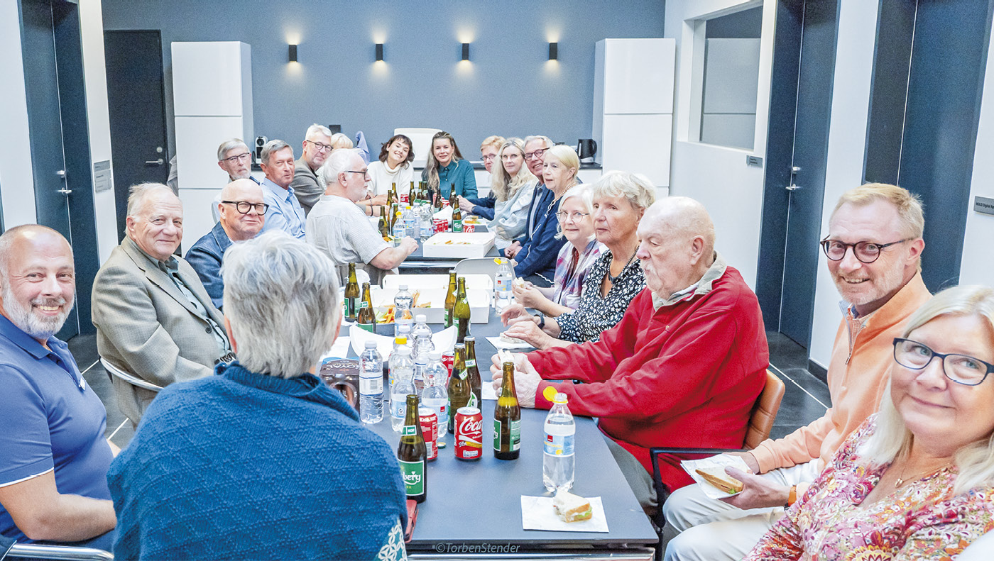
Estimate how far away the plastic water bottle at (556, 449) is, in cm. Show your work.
Edge pixels: (556, 393), (554, 493)
Real size ≈ 23.7 cm
Size in the image = √((556 − 554)² + (493 − 393)²) = 100 px
Focal length ≈ 760 px
Depth = focal length × real size / size in the image = 760 × 23.7 / 100 = 180.1 cm
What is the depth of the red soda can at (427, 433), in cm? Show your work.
Edge pixels: (426, 407), (431, 460)
Real size ≈ 13.7 cm
Size in the image = √((431 − 426)² + (460 − 407)²) = 53 px
Depth = focal length × real size / size in the image = 760 × 13.7 / 53 = 196.5 cm
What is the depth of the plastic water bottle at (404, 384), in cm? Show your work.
Edge pixels: (400, 346), (400, 432)
Real size ≈ 25.2 cm
Size in the image = 432 − 346 = 86 px
Depth = focal length × real size / size in the image = 760 × 25.2 / 86 = 222.7 cm
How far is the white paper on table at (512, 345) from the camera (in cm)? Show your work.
Edge pixels: (488, 341), (533, 347)
Real size ≈ 17.8 cm
Size in the image = √((533 − 488)² + (347 − 341)²) = 45 px
Depth = focal length × real size / size in the image = 760 × 17.8 / 45 = 300.6 cm
